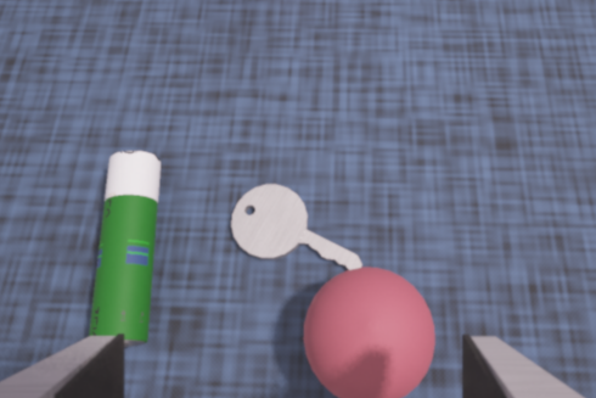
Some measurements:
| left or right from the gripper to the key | left |
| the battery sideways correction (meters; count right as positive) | -0.061 |
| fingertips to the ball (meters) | 0.039 |
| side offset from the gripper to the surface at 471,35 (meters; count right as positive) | +0.067 |
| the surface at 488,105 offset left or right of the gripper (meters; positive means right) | +0.071 |
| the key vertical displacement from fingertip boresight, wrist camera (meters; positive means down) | -0.015 |
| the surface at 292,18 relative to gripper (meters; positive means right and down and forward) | (-0.011, -0.100, +0.132) |
